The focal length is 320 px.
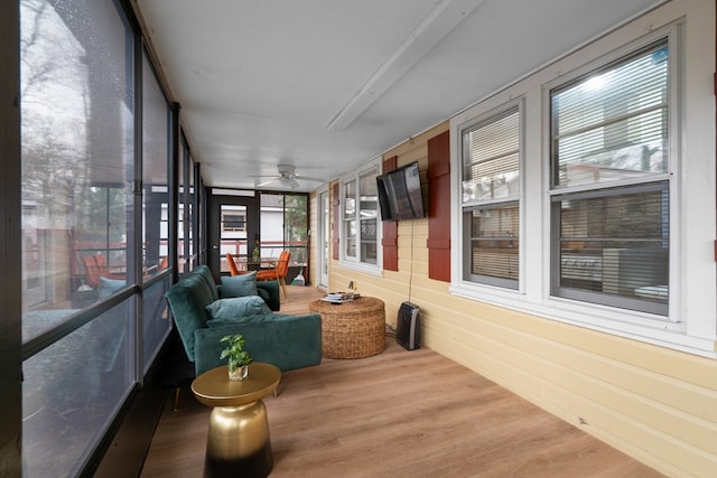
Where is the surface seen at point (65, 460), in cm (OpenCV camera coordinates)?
(-101, 77, 112)

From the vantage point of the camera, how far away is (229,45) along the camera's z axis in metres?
2.14

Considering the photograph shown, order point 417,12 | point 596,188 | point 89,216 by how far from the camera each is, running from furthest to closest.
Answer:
point 596,188 → point 417,12 → point 89,216

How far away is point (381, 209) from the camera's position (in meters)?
4.51

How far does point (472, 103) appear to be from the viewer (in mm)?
3102

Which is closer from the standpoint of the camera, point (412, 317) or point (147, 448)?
point (147, 448)

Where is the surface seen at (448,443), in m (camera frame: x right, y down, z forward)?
(0.56, 1.28, 2.02)

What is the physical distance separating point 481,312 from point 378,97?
2.20 metres

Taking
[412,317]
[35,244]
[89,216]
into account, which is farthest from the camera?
[412,317]

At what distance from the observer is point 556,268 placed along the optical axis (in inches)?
97.0

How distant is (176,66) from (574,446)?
148 inches

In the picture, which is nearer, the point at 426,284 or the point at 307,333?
the point at 307,333

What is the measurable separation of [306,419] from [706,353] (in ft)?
7.63

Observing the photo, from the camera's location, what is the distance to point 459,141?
3346 millimetres

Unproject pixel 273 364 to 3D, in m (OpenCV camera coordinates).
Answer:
(-0.64, 0.94, 2.44)

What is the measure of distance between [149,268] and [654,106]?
3360 millimetres

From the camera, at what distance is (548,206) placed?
2439mm

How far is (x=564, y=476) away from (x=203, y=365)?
2.28 meters

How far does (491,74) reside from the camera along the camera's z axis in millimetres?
2551

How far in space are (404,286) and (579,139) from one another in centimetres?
263

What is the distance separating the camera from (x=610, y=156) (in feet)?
6.86

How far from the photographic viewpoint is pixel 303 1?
5.71ft
